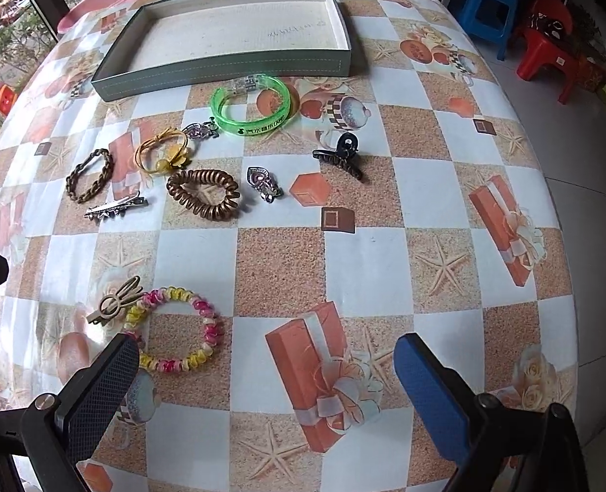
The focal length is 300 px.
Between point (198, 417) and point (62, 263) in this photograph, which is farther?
point (62, 263)

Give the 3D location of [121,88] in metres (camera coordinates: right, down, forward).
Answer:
(-0.196, -0.180, 0.259)

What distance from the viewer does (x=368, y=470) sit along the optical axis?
0.163 metres

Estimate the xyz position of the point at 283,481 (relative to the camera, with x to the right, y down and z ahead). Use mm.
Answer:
(-7, 160, 159)

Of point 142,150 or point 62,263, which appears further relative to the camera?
point 142,150

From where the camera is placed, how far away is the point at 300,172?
9.39 inches

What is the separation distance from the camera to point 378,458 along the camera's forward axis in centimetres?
16.6

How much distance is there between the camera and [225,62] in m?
0.253

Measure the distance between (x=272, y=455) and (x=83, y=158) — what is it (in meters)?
0.324

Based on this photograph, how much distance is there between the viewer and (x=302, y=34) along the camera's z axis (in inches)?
11.98

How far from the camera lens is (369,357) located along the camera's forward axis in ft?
0.628

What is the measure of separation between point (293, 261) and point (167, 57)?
11.89 inches

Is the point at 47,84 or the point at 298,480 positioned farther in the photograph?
the point at 47,84

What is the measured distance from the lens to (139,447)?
161 mm

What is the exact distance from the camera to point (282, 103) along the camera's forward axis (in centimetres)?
26.1

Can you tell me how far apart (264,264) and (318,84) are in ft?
0.638

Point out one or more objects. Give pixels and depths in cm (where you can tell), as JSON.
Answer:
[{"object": "brown coil tie", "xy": [203, 193]}, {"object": "yellow hair tie", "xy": [165, 151]}, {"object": "silver brooch", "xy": [264, 183], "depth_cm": 22.5}, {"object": "pink-yellow coil bracelet", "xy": [180, 331]}, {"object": "green bangle", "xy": [254, 105]}, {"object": "bronze clip", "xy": [116, 301], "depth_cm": 19.5}]

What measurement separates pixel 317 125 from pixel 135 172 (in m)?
0.171
